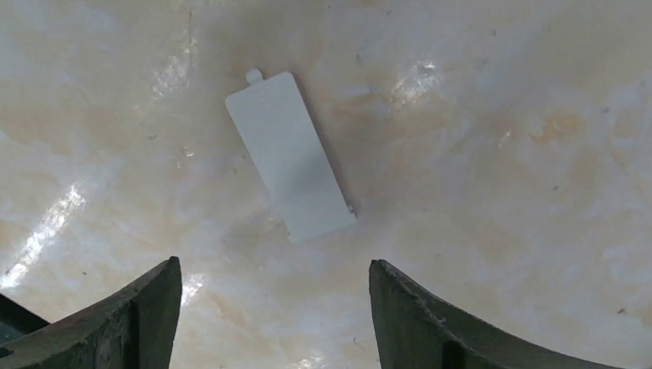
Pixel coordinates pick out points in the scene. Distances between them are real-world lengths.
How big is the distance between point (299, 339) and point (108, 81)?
5.25 inches

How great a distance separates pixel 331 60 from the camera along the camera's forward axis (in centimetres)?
14.2

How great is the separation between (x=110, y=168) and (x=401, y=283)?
10.9cm

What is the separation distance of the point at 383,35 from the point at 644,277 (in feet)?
0.486

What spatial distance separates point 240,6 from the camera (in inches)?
5.22

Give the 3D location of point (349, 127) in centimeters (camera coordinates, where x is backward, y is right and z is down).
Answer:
(-15.2, 0.8, -1.9)

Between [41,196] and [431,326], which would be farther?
[41,196]

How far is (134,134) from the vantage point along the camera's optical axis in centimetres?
14.9

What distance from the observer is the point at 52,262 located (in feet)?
0.563

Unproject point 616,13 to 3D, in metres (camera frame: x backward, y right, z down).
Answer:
(-0.140, 0.086, -0.050)

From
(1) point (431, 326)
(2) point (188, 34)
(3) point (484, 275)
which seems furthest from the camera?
(3) point (484, 275)

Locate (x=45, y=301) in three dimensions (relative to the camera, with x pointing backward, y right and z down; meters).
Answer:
(-0.181, -0.124, 0.051)

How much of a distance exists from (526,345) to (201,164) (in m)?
0.115

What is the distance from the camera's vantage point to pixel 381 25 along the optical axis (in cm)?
13.8

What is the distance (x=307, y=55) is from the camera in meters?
0.140

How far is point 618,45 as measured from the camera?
14.4 cm

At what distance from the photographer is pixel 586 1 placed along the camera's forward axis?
0.452 feet

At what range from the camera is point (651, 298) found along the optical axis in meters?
0.193

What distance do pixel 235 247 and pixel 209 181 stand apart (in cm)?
3.0

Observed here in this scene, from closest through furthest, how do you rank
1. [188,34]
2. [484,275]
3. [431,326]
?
1. [431,326]
2. [188,34]
3. [484,275]

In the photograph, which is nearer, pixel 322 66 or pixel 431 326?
pixel 431 326

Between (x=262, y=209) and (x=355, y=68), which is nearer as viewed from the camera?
(x=355, y=68)
